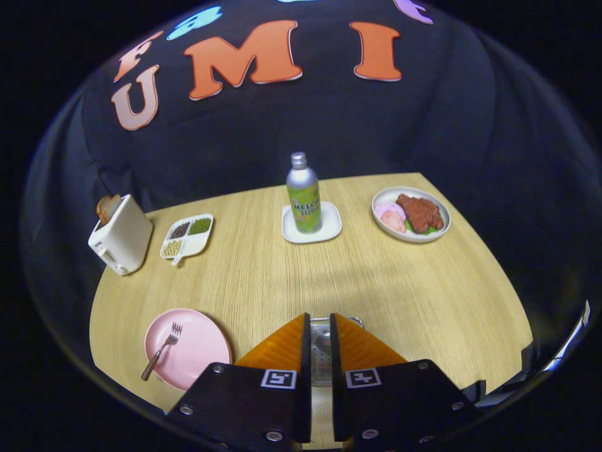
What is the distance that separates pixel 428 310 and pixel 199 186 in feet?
2.793

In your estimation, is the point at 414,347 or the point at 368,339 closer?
the point at 368,339

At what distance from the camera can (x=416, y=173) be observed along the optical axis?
646 millimetres

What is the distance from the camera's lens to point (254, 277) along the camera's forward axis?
39.0cm

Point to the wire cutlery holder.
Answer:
(321,370)

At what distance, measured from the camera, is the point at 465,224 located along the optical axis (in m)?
0.400

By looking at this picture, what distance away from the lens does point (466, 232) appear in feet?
1.251

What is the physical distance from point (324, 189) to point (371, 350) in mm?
563

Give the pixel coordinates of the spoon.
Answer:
(323, 342)

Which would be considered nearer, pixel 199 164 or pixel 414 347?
pixel 414 347

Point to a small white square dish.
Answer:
[330,223]

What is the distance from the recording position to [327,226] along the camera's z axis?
0.471 m

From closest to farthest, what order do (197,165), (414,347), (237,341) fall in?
(414,347) < (237,341) < (197,165)

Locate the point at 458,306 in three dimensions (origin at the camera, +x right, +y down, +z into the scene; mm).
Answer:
(278, 164, 260)

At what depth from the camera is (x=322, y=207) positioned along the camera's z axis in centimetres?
52.5

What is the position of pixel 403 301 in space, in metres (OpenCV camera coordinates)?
(0.174, 0.148, 0.300)

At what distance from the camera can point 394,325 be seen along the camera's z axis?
26.9 centimetres

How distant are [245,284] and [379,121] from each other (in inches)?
25.52

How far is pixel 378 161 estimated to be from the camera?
0.659 meters

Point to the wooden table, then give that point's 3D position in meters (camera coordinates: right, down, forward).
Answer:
(401, 282), at (0.181, 0.118, 0.328)

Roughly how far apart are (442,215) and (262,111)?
0.602 m
